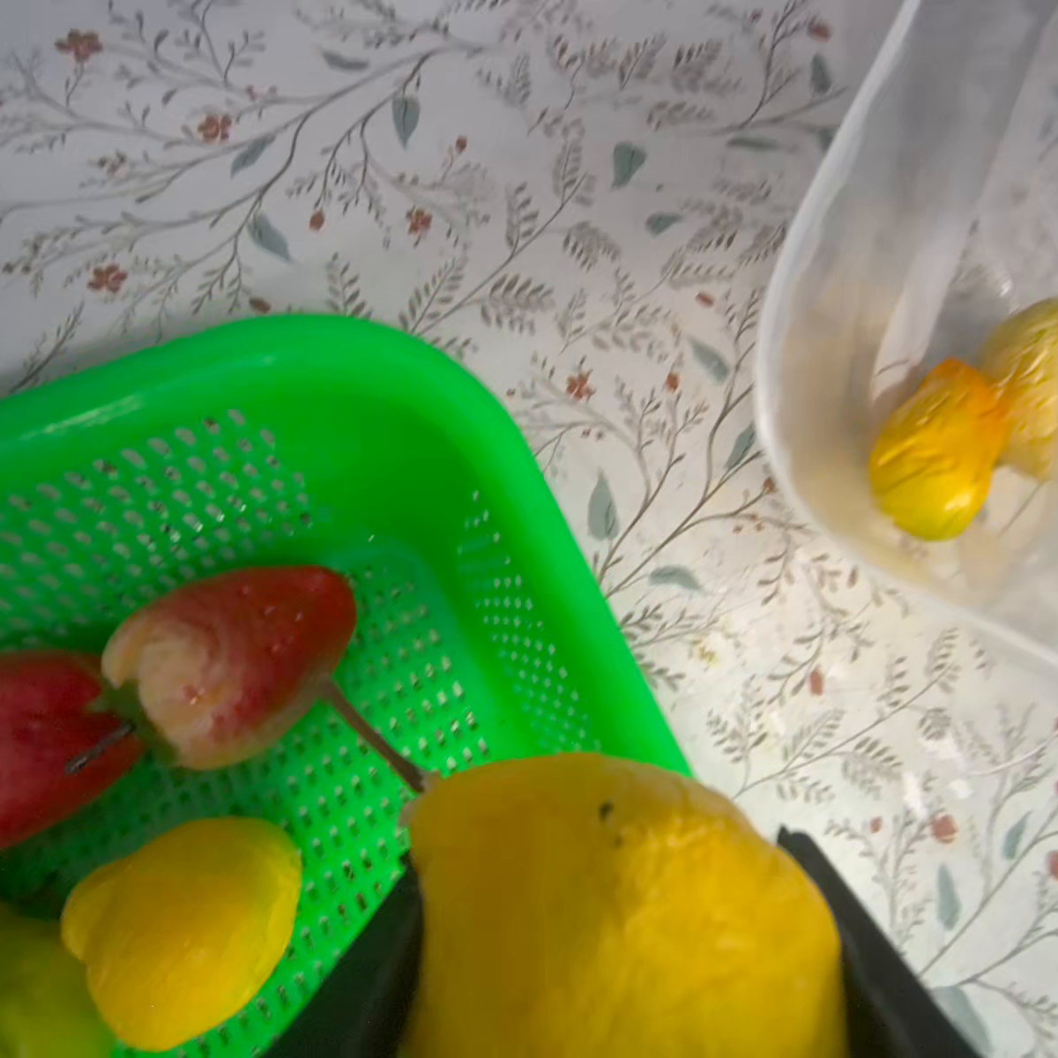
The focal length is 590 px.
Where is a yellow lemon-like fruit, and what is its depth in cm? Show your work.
Pixel: (176, 920)
Edges: (151, 843), (240, 1009)
Span in the image = sqrt((240 - 151)^2 + (1009 - 843)^2) = 188 px
Physical span: about 5.2 cm
Distance = focal length * physical span / span in the image = 590 * 5.2 / 188 = 16.3 cm
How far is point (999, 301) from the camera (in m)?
0.347
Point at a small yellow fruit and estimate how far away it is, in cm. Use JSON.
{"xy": [941, 443], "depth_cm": 21.9}
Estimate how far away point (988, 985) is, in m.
0.250
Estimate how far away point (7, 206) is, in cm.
26.6
